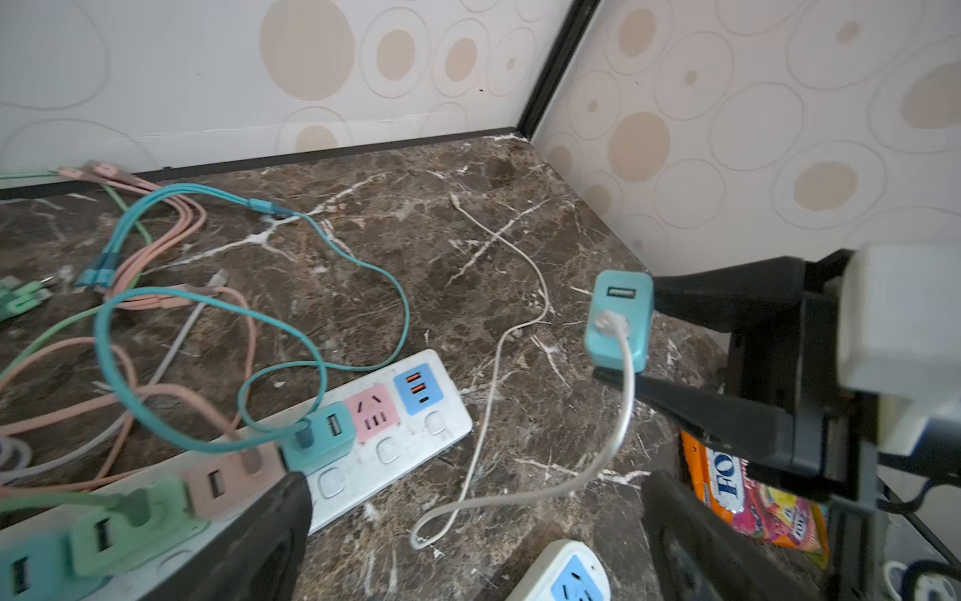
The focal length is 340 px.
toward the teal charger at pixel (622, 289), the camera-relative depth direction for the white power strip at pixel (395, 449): closer
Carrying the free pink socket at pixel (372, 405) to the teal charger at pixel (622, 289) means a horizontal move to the right in the frame.
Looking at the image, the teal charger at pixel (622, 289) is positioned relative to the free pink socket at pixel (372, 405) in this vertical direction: up.
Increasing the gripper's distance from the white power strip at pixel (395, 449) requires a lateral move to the right.
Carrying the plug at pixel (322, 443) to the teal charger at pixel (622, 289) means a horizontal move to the right in the frame.
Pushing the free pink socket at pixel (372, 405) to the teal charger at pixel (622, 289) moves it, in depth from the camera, closer
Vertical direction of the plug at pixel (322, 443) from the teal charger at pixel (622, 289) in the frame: down
